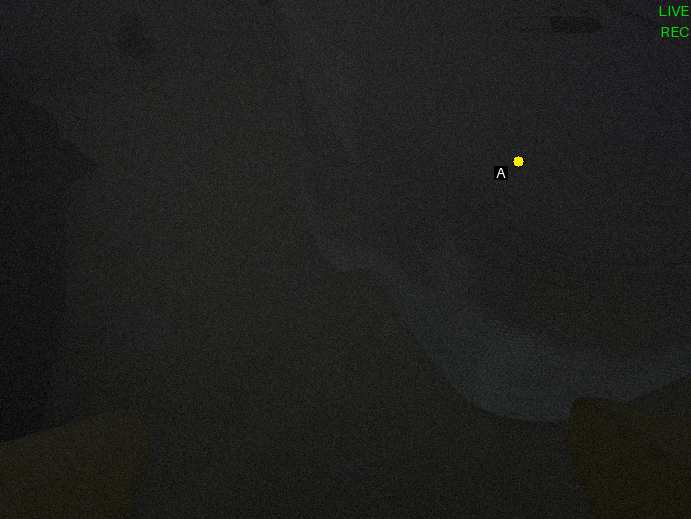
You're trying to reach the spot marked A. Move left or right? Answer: right
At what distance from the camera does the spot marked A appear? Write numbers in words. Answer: eleven centimetres
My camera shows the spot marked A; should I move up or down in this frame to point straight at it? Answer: up
